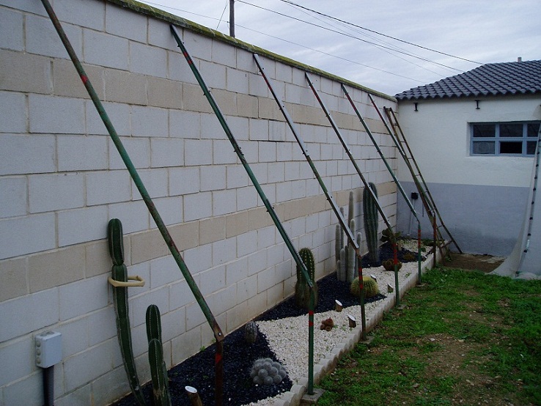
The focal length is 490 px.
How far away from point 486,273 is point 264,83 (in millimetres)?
5188

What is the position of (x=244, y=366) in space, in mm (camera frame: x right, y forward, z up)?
(-222, 4223, -1394)

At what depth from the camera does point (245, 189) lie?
5.14 meters

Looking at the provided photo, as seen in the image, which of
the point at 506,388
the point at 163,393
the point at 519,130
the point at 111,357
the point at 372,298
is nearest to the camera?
the point at 163,393

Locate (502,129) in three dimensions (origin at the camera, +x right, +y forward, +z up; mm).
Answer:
(4615, 9828, 1465)

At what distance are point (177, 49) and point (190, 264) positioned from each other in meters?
1.85

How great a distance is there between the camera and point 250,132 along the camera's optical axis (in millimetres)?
5254

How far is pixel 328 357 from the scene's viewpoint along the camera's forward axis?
175 inches

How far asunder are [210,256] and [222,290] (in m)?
0.41

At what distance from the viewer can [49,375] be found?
2984 mm

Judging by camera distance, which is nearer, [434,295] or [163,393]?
[163,393]

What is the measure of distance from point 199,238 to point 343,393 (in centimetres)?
180

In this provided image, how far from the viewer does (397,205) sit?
35.8ft

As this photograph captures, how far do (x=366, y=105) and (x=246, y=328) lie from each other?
567cm

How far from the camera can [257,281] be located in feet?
17.9

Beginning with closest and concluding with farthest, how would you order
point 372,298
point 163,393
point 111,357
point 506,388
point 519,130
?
point 163,393, point 111,357, point 506,388, point 372,298, point 519,130

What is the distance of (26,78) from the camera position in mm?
2883

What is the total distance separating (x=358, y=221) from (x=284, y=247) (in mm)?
2907

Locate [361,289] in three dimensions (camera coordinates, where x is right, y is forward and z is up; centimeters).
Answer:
(91, 499, -87)

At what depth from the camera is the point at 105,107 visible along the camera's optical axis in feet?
11.3

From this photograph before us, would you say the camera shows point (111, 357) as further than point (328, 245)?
No

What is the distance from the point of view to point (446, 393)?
4117 mm

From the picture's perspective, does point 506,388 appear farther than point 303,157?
No
